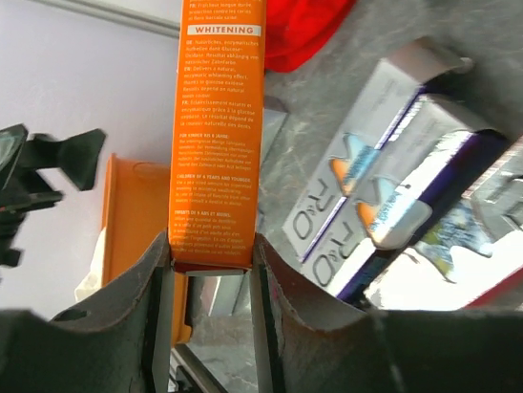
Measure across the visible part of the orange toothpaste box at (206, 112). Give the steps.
Real span ~ 3.2 cm
Opposite edges: (174, 111), (262, 116)
Span in the image = sqrt((262 - 174)**2 + (116 - 111)**2) = 88 px
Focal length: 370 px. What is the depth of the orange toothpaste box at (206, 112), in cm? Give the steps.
Depth = focal length * real span / span in the image = 370 * 3.2 / 88 = 13.5 cm
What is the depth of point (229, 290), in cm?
53.3
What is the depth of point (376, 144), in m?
0.284
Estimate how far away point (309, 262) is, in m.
0.342
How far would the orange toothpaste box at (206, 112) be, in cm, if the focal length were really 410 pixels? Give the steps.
Depth = focal length * real span / span in the image = 410 * 3.2 / 88 = 14.9 cm
